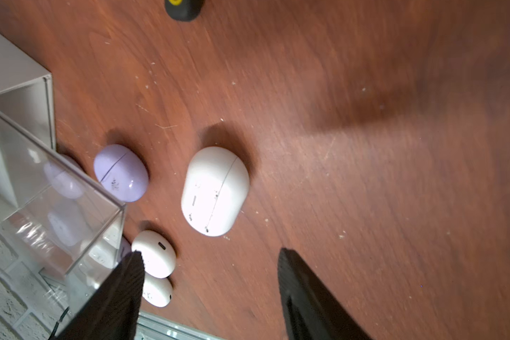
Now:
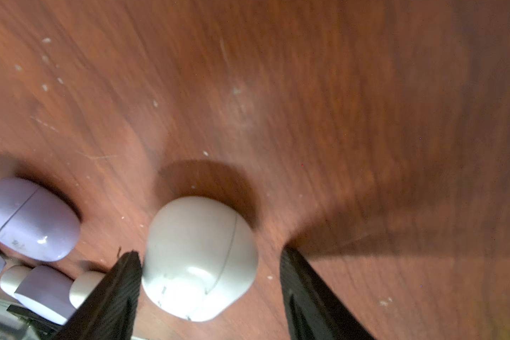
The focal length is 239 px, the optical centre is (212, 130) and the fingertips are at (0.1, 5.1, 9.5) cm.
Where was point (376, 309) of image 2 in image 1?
[339, 245]
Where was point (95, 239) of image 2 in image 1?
[155, 196]
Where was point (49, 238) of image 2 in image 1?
[132, 180]
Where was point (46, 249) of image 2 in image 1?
[128, 192]
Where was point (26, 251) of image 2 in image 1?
[117, 192]
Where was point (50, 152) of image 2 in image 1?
[141, 126]
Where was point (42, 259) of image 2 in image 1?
[125, 200]
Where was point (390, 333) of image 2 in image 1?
[356, 272]
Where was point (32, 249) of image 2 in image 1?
[121, 190]
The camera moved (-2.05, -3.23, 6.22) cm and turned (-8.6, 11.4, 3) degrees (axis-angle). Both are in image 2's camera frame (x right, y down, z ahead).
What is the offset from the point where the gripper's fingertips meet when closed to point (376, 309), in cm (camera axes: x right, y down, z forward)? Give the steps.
Same point in image 1: (339, 245)
Lens distortion: small
Without the rotation = (339, 245) rotated by (8.6, -11.4, -3) degrees = (282, 192)
Shift in y = 192 - 309 = -117 px
Pixels from centre = 192 - 130 = 62 px
Depth = (focal length · move down - pixels from centre · move ahead) / shift = (239 · (-3.23) - 62 · 6.22) / (-117) = (-771.97 - 385.64) / (-117) = -1157.61 / (-117) = 9.9 cm
Right of the camera ≈ 6.8 cm
Down from the camera ≈ 7.0 cm
Offset = (right, down, depth) - fingertips = (6.8, 7.0, 9.9) - (0.1, 5.1, 9.5) = (6.7, 1.9, 0.4) cm
If I closed now, would that point be between the fingertips? no
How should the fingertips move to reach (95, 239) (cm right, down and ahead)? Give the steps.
Same point in image 1: (155, 196)
Lens distortion: small
Without the rotation = (155, 196) rotated by (8.6, -11.4, -3) degrees = (107, 166)
Shift in y = 166 - 239 = -73 px
Pixels from centre = 166 - 130 = 36 px
Depth = (focal length · move down - pixels from centre · move ahead) / shift = (239 · (-3.23) - 36 · 6.22) / (-73) = (-771.97 - 223.92) / (-73) = -995.89 / (-73) = 13.6 cm
Right of the camera ≈ -6.6 cm
Down from the camera ≈ 5.8 cm
Offset = (right, down, depth) - fingertips = (-6.6, 5.8, 13.6) - (0.1, 5.1, 9.5) = (-6.7, 0.7, 4.1) cm
If I closed now, would that point be between the fingertips? no
